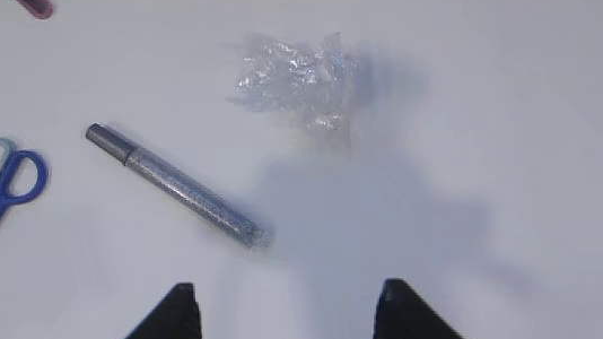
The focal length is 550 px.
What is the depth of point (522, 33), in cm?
34.2
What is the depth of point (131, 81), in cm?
36.2
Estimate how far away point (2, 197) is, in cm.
34.9
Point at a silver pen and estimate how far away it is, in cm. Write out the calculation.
Position in the image: (133, 156)
Opposite edges: (91, 127), (266, 244)
Size in pixels = √((266 − 91)² + (244 − 127)²) = 211 px
Physical size ≈ 13.2 cm
Distance from the camera = focal length × physical size / size in pixels = 550 × 13.2 / 211 = 34.4 cm
